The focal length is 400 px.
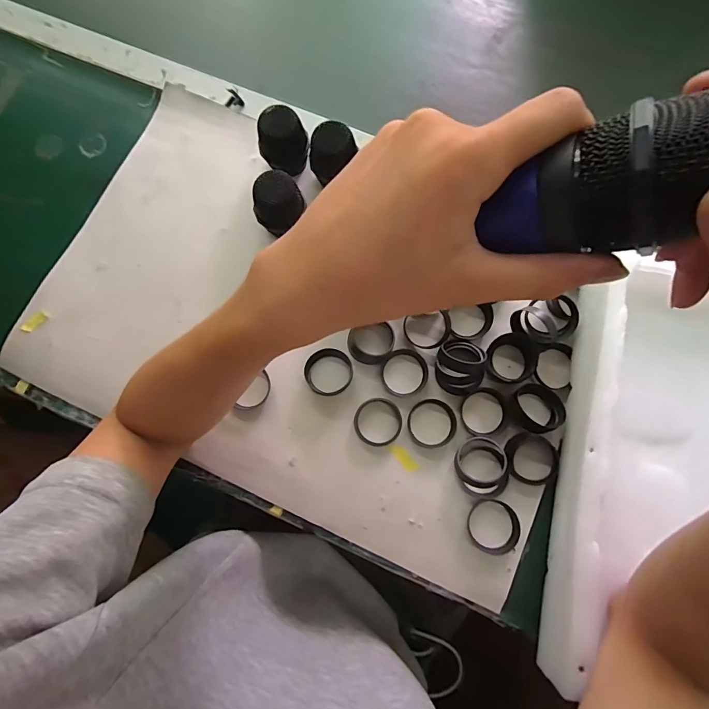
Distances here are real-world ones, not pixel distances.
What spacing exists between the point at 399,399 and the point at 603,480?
0.17m

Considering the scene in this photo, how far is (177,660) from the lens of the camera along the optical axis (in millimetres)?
278

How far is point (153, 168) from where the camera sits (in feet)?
1.36

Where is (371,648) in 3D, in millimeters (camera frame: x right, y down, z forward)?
(15, 259, 350)

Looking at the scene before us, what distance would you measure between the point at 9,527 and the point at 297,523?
0.20 m

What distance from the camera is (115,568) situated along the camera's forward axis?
0.25 meters

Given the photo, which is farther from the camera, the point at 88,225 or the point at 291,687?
the point at 88,225

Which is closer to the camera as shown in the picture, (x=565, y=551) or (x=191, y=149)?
(x=565, y=551)

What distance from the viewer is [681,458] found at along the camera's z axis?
0.33 m

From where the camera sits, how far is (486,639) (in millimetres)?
527

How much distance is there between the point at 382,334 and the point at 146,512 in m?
0.23

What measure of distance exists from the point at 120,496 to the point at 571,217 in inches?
11.23

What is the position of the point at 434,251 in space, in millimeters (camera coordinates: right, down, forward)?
(30, -39, 150)

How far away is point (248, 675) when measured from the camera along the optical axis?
0.31 metres

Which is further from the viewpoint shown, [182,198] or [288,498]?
[182,198]

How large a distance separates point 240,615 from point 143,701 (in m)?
0.10

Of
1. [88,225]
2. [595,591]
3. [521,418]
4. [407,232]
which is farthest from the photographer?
[88,225]

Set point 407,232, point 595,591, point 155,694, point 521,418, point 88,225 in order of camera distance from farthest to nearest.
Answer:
point 88,225 → point 521,418 → point 595,591 → point 155,694 → point 407,232

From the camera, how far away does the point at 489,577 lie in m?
0.34

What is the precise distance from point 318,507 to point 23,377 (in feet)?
1.02

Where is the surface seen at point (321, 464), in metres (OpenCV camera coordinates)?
(-0.030, 0.101, 0.364)

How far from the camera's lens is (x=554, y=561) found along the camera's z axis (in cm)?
33.1

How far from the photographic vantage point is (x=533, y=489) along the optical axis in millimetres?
352
